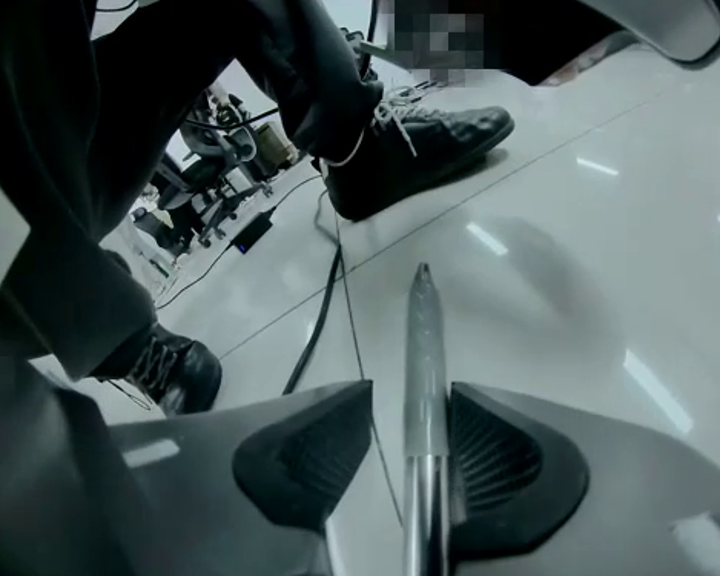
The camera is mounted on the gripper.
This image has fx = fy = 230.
Prompt: farther from camera: the surface at (x=587, y=341) or the surface at (x=577, y=203)?
Response: surface at (x=577, y=203)

Prompt: Which is closer: the surface at (x=510, y=163), the surface at (x=567, y=401)?
Response: surface at (x=567, y=401)

Prompt: Quick one: the surface at (x=458, y=177) nearer the lens than the surface at (x=455, y=212)?
Response: No

Prompt: Find the depth of the surface at (x=292, y=297). Report lengths in m. Digits only.
Response: 0.284

